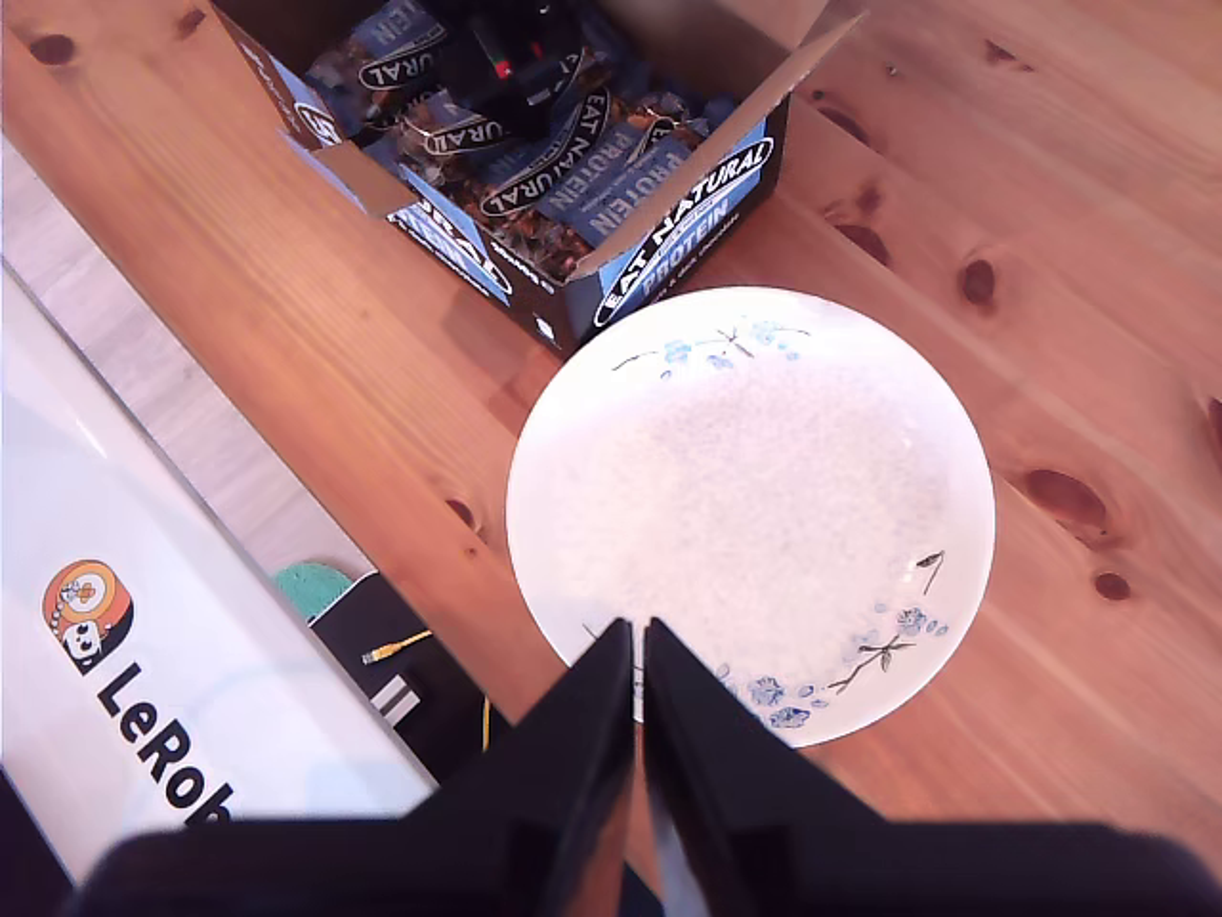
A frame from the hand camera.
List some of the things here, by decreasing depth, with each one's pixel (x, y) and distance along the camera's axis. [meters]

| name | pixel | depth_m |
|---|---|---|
| blue protein bar | [384, 67] | 0.437 |
| protein bar box | [673, 130] | 0.429 |
| white floral plate | [779, 480] | 0.380 |

